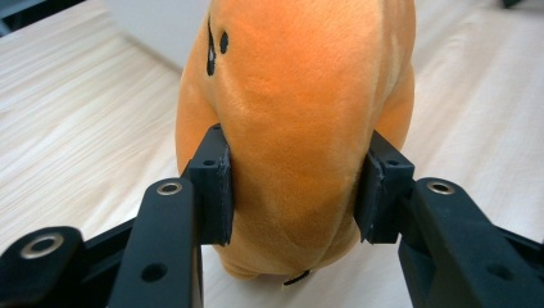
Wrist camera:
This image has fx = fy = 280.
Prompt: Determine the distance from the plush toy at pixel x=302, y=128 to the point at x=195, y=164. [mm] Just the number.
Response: 32

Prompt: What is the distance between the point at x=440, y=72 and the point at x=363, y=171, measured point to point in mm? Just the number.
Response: 216

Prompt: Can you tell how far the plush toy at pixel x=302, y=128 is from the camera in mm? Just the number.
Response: 78

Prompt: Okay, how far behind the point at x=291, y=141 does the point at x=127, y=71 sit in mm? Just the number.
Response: 213

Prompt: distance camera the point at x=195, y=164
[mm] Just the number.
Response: 80

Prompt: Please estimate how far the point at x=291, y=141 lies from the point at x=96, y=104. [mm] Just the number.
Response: 256

